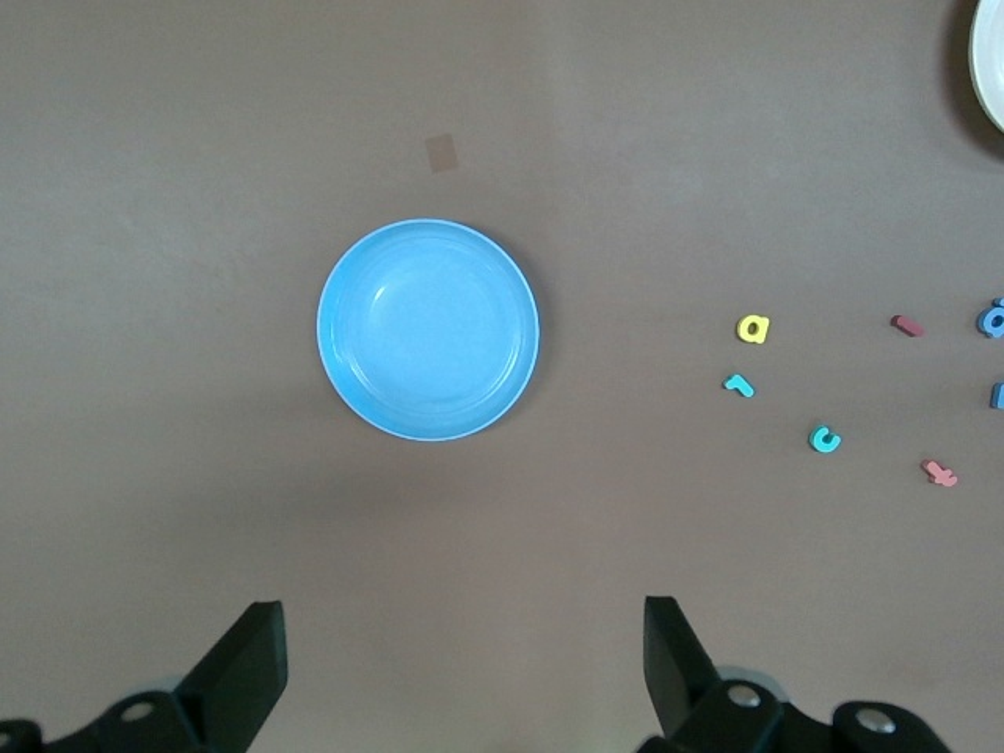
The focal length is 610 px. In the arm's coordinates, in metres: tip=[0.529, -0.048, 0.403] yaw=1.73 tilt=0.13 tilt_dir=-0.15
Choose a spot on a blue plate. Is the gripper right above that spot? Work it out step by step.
Blue plate: pixel (427, 312)
Where the gripper would land: (512, 360)
Gap right in the image ≈ -0.076 m
Gap up in the image ≈ 0.044 m
Image right, in the arm's axes = (cos(yaw), sin(yaw)) = (cos(1.73), sin(1.73)) = (-0.159, 0.987)
Image up, in the arm's axes = (-sin(yaw), cos(yaw)) = (-0.987, -0.159)
Move = gap right · image right + gap up · image up = -0.076 · (-0.159, 0.987) + 0.044 · (-0.987, -0.159) = (-0.031, -0.082) m
Target = tip + move = (0.529, -0.048) + (-0.031, -0.082) = (0.498, -0.130) m
Distance to move = √((-0.031)² + (-0.082)²) = 0.088 m
Lined up (within 0.02 m)? 0.088 ≥ 0.02, so no
